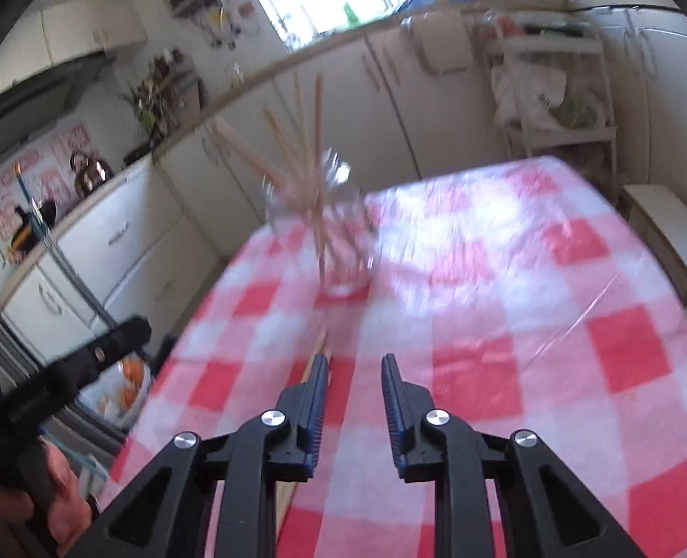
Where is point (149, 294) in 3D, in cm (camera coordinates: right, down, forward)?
(-85.2, 5.6, 106.3)

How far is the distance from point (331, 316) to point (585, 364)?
0.660 feet

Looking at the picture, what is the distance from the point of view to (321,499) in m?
0.130

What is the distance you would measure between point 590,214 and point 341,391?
277mm

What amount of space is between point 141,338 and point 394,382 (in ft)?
0.445

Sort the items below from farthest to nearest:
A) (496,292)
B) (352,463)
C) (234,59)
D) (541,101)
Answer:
(234,59) → (541,101) → (496,292) → (352,463)

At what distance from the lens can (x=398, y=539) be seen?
0.319 ft

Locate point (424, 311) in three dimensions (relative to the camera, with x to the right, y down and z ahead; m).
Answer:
(0.061, 0.024, 0.211)

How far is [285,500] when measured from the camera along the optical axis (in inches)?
5.29

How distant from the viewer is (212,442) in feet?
0.229

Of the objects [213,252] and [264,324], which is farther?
[213,252]

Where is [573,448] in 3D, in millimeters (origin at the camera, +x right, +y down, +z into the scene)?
(115, 84, 91)

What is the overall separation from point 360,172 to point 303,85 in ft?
1.319

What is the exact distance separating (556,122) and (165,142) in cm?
151.8

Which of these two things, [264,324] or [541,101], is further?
[541,101]

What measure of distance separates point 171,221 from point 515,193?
56.01 inches

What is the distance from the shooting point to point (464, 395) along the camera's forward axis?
0.148m

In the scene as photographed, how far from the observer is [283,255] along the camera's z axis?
0.373 meters

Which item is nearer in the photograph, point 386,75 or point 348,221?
point 348,221

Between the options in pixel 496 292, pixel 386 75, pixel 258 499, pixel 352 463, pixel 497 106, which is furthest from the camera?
pixel 386 75

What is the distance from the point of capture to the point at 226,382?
0.236 m

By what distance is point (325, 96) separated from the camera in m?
0.870

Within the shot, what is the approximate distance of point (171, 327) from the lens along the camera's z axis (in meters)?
1.146
